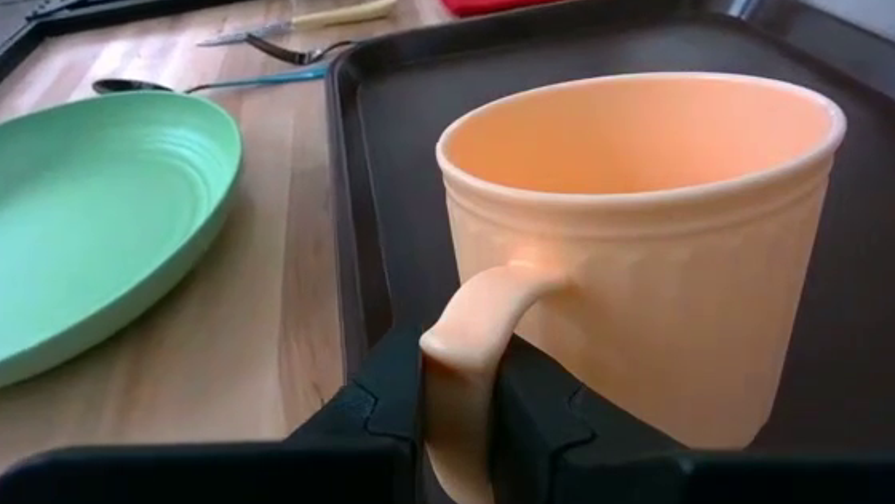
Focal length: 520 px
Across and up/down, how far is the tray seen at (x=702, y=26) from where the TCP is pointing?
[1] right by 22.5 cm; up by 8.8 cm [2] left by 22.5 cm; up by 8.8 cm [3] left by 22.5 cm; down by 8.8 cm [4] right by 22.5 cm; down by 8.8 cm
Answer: [1]
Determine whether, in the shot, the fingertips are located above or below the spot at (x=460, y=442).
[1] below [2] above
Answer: [2]
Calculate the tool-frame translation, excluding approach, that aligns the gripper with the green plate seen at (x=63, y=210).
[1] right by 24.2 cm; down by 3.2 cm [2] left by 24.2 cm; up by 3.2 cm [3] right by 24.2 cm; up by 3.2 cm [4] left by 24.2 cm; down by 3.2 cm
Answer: [4]
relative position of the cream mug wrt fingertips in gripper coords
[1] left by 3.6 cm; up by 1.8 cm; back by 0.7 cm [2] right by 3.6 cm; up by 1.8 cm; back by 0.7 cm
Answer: [2]
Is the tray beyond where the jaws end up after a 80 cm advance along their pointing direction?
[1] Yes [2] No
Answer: [2]
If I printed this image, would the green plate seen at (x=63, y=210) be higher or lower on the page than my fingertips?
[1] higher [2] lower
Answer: [1]
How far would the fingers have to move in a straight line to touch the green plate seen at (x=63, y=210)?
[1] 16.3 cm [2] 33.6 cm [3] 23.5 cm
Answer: [2]
